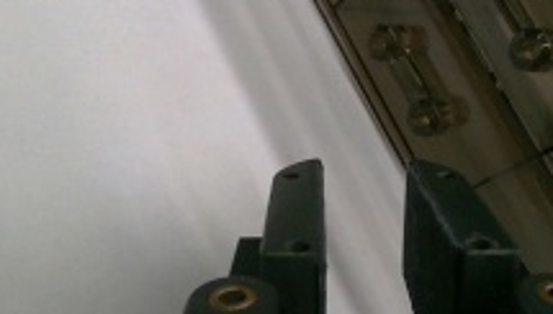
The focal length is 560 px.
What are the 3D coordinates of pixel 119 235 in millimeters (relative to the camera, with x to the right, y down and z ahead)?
(-29, 15, 106)

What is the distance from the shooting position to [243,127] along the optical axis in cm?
13.8

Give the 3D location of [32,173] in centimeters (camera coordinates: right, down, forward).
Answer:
(-4.3, 0.3, 10.2)

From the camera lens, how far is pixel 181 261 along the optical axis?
4.37 inches

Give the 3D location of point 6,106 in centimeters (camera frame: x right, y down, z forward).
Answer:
(-4.8, -0.9, 10.5)

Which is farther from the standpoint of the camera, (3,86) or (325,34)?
(325,34)

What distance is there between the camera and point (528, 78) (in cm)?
14.2

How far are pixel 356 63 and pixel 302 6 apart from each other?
25 millimetres

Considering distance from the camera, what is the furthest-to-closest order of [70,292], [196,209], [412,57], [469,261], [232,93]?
1. [412,57]
2. [232,93]
3. [196,209]
4. [70,292]
5. [469,261]

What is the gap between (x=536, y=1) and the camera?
138mm

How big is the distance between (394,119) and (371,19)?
1.24 inches

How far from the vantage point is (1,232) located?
0.09 m

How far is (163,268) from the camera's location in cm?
10.8

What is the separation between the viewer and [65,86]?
114 mm

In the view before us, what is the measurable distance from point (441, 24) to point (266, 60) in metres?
0.05

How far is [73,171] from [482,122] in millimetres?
106

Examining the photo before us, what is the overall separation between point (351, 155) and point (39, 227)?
0.09m

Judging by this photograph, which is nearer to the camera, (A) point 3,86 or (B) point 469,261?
(B) point 469,261

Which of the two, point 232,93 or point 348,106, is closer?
point 232,93

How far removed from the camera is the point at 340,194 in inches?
5.82

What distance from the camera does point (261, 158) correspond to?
13.7 cm

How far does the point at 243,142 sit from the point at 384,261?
49 mm

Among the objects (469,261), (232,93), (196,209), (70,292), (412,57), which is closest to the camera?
(469,261)
